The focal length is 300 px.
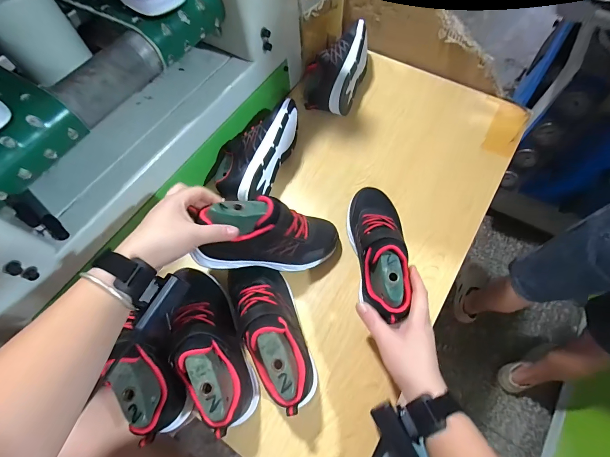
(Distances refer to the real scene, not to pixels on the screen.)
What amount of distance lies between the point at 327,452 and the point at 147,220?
373mm

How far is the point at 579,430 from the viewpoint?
34.88 inches

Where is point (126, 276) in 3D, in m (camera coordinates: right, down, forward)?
(-0.180, 0.049, 0.306)

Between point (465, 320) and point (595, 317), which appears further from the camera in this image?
point (465, 320)

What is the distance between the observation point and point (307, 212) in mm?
560

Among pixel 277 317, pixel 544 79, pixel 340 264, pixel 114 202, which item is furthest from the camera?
pixel 544 79

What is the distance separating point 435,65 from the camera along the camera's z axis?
696 millimetres

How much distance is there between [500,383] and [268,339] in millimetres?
1142

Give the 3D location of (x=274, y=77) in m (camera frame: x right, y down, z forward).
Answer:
(-0.063, -0.307, 0.617)

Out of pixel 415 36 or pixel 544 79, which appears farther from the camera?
pixel 544 79

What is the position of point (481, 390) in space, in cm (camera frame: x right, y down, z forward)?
(60.9, 56.2, 105.1)

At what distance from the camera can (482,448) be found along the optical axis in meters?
0.32

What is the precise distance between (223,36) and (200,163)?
8.67 inches

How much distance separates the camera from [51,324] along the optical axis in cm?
27.1

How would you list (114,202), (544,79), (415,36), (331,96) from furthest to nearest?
(544,79) > (415,36) > (331,96) > (114,202)

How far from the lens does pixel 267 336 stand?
1.215 ft

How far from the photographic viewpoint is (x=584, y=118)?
2.643 ft

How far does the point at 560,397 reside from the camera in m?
1.05

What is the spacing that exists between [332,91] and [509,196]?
888 millimetres

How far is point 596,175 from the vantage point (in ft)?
2.97

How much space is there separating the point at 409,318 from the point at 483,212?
0.27 m

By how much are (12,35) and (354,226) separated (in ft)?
1.74

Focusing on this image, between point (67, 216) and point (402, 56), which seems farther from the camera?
point (402, 56)
